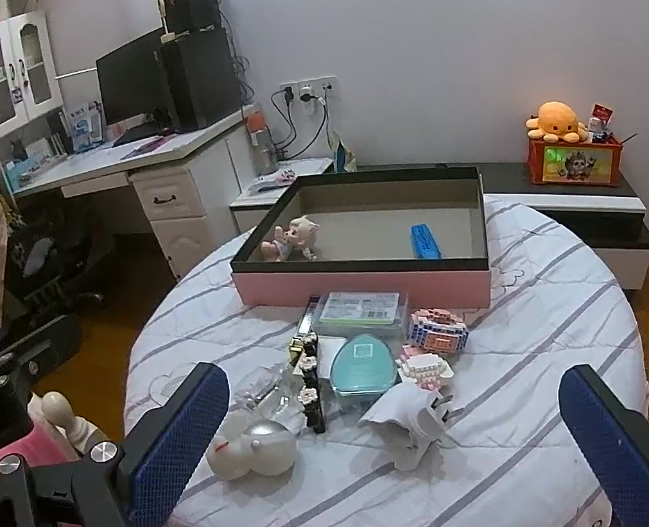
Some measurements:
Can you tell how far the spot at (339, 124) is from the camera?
1.53 metres.
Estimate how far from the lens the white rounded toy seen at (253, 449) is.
0.25 metres.
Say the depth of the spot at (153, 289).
1.93 metres.
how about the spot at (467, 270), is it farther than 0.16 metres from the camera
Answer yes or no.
Yes.
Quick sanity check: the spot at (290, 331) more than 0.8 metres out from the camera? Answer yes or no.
No.
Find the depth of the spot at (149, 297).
1.89 metres.
